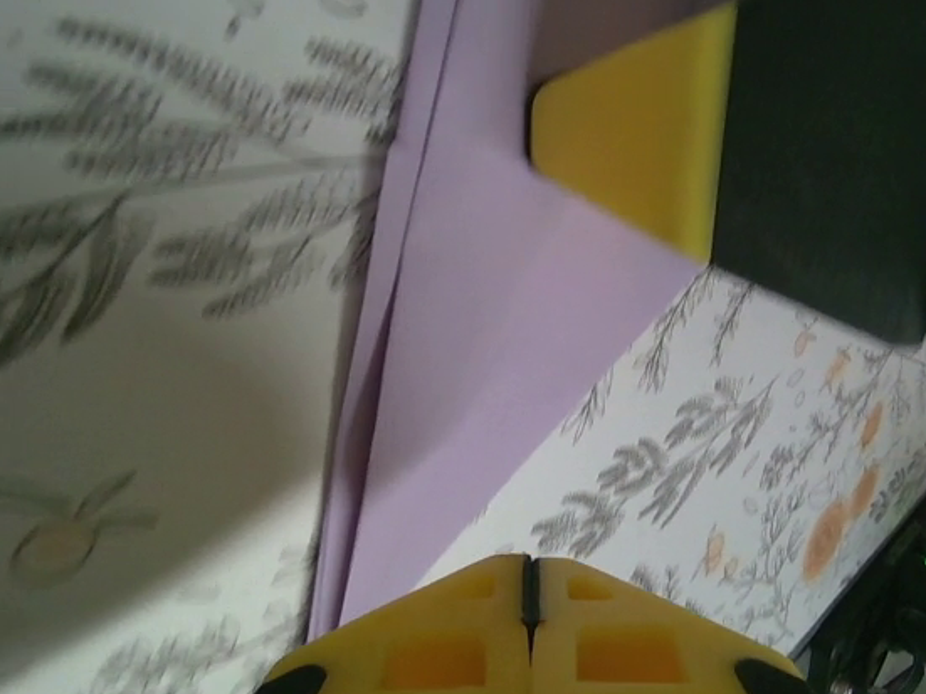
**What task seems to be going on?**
A gripper seems to be handling or folding a purple sheet.

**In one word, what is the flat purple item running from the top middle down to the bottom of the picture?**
Paper

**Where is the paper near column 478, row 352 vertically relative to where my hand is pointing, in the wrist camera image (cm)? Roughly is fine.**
2 cm up

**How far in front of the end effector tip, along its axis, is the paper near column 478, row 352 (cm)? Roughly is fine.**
4 cm

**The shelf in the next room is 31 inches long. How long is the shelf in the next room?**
31 inches

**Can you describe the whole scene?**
A close-up view shows a flat purple piece lying over a white surface printed with grey leafy sprigs and orange details. Yellow gripper fingers meet at the bottom edge, and a yellow and black object sits at the upper right. Part of the left side is in shadow.

